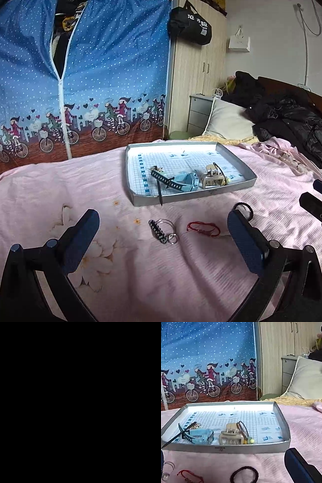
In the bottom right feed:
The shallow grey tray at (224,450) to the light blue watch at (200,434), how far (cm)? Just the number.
7.2
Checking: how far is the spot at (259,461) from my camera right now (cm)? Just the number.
30.3
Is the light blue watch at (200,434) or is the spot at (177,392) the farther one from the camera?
spot at (177,392)
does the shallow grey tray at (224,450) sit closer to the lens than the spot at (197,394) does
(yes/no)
yes
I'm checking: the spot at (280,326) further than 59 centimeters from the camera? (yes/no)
yes
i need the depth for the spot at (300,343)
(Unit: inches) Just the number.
50.0
